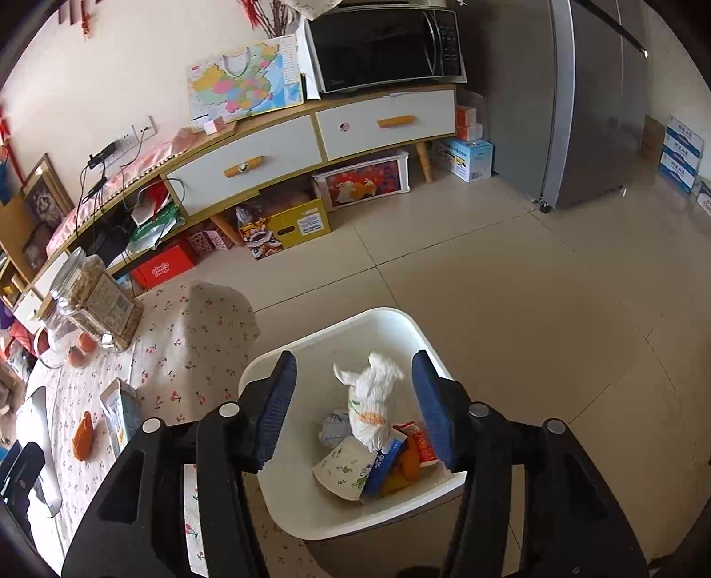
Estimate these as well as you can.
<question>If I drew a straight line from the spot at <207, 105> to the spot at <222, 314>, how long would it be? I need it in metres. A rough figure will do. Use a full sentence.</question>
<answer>Going straight from the spot at <207, 105> to the spot at <222, 314> covers 0.78 m.</answer>
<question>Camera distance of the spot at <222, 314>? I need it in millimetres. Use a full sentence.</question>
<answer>The z-distance from the camera to the spot at <222, 314> is 422 mm.</answer>
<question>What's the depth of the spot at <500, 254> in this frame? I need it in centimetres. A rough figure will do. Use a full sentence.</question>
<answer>The distance between the lens and the spot at <500, 254> is 69 cm.</answer>
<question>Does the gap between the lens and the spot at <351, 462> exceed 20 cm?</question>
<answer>yes</answer>
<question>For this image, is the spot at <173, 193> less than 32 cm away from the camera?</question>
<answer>no</answer>
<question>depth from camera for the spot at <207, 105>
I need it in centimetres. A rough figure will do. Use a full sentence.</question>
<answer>From the lens, the spot at <207, 105> is about 68 cm away.</answer>
